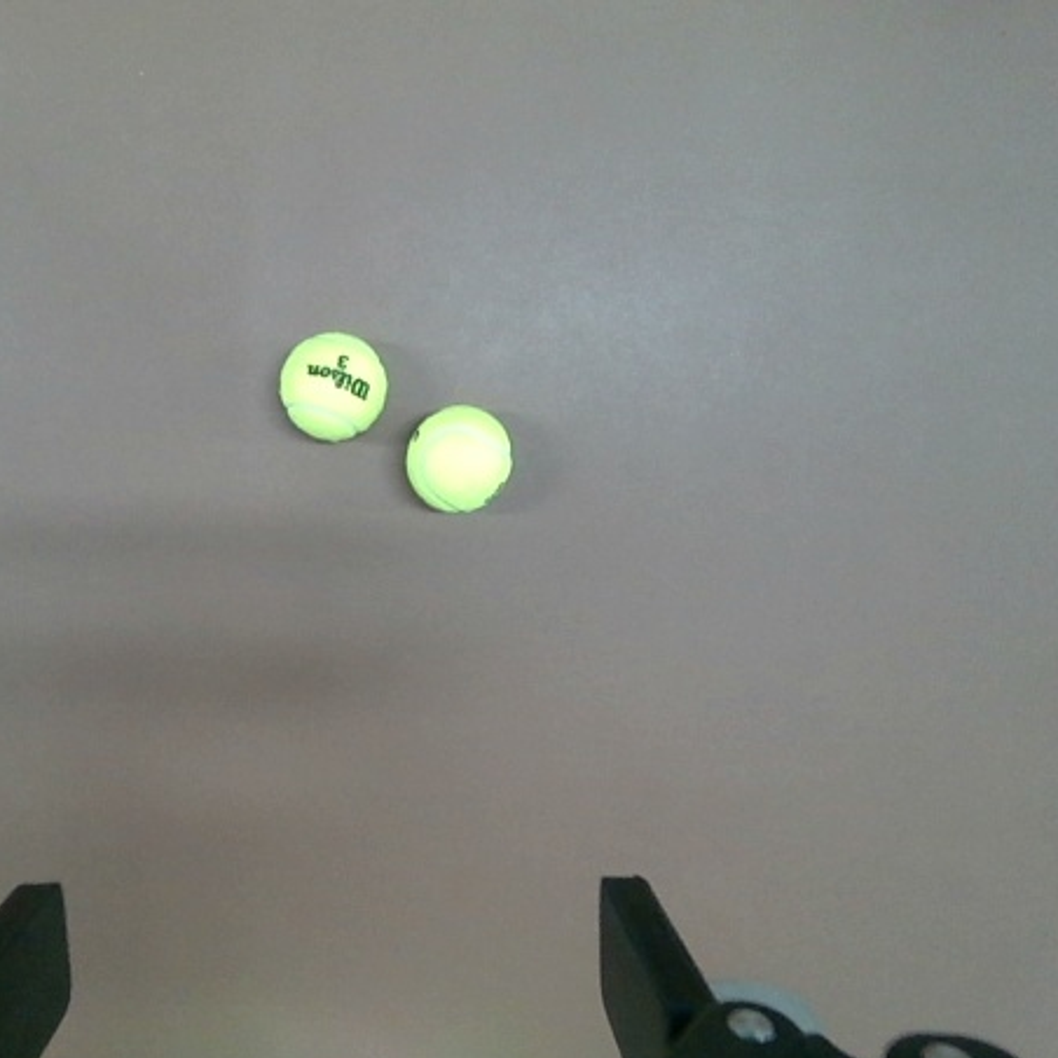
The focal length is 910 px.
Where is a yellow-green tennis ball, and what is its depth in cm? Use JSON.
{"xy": [333, 385], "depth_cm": 55.6}
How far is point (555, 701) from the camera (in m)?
0.648
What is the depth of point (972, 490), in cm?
60.7
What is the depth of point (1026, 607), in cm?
61.9
